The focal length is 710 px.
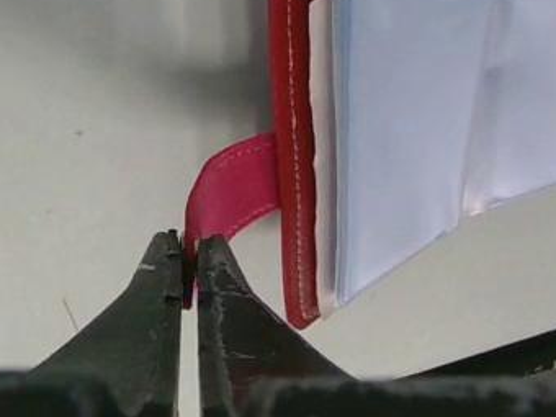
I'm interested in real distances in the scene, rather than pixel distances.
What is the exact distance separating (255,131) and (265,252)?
0.04m

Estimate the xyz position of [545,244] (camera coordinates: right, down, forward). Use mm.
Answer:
(108, 14, 302)

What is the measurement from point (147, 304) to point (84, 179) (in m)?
0.08

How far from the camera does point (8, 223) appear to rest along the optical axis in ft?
0.55

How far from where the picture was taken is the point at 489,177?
235 mm

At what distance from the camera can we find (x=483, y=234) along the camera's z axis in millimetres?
275

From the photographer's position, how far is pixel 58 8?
0.487ft

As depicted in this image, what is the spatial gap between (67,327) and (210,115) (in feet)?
0.24

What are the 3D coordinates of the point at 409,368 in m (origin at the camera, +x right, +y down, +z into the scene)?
(0.052, 0.064, 0.296)

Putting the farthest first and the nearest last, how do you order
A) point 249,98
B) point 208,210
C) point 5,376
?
1. point 249,98
2. point 208,210
3. point 5,376

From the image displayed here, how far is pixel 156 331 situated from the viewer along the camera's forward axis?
0.09 meters

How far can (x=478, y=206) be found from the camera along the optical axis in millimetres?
239

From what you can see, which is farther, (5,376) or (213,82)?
(213,82)

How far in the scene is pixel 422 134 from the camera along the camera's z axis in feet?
0.65

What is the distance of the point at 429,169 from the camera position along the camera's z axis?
206mm

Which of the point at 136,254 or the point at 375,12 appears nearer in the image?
the point at 375,12

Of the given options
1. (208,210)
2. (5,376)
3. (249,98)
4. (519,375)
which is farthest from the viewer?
(519,375)

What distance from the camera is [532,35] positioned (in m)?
0.21

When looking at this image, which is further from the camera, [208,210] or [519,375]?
[519,375]

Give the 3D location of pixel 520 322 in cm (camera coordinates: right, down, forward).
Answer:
(10.4, 4.9, 32.4)

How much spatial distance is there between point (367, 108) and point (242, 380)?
11.6cm

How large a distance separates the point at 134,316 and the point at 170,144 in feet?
0.30

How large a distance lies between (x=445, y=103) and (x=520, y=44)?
0.03m
